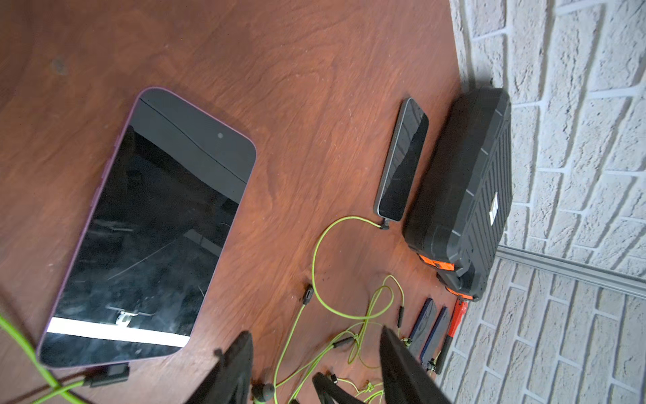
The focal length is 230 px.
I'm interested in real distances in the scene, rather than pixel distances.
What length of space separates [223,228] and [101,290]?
69mm

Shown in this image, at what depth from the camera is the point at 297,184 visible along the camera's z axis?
204mm

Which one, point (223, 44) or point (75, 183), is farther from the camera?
point (223, 44)

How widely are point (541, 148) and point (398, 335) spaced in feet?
1.50

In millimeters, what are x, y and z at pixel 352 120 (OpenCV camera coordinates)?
(36, -87, 240)

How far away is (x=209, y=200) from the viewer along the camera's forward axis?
15.1cm

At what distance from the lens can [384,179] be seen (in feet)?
0.96

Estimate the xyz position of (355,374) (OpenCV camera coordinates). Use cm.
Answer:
(5.5, 23.2, 33.5)

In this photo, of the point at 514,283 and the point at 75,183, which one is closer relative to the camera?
the point at 75,183

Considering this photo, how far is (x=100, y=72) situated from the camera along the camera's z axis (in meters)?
0.11

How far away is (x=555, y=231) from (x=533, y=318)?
26.9cm

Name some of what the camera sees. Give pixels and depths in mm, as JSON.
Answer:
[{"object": "case", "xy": [460, 182], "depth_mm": 330}]

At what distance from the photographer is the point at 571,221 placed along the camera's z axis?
57.0 centimetres

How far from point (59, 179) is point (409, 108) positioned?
1.097ft

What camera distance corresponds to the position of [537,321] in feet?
2.27

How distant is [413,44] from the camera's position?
29.5cm

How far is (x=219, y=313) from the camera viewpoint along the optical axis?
17.5cm

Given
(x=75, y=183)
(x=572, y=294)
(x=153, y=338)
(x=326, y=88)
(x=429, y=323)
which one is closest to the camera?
(x=75, y=183)
